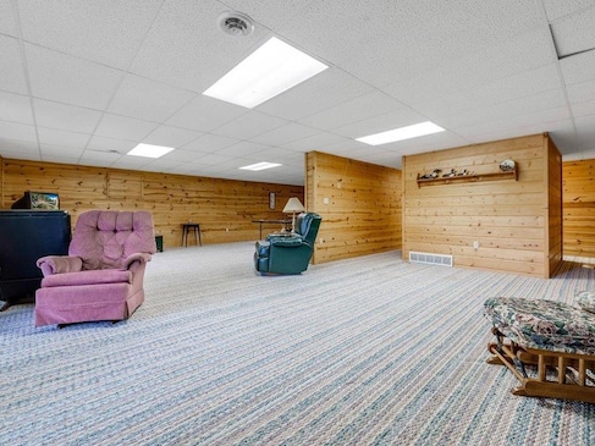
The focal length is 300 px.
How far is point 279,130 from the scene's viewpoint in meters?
4.34

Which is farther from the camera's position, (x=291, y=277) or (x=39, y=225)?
(x=291, y=277)

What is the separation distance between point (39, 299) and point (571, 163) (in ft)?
30.9

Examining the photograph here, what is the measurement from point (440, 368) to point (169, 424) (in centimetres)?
152

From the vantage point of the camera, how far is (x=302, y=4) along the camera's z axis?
1.71 m

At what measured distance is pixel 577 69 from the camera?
7.68 feet

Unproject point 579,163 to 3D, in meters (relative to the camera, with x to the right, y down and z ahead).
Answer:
(6.38, -1.35, 6.44)

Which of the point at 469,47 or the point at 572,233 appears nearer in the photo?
the point at 469,47

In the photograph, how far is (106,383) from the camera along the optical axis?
1.76 m

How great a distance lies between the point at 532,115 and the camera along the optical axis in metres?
3.49

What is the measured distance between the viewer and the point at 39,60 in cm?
241

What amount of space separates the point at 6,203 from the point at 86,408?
775 cm

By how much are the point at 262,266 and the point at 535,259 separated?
412 centimetres

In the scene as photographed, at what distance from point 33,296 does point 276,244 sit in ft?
9.15

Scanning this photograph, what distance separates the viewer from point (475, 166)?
4.95 meters

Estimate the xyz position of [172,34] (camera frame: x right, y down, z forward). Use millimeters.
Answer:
(-827, -1265, 2052)

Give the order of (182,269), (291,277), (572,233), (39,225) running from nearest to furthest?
(39,225)
(291,277)
(182,269)
(572,233)

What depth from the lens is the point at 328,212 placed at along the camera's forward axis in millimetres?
6005

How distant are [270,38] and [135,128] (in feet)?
10.2

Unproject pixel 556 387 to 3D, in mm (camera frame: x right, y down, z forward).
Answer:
(1311, 831, 1457)

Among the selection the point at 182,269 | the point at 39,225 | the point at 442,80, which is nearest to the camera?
the point at 442,80

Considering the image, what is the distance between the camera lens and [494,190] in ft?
15.6
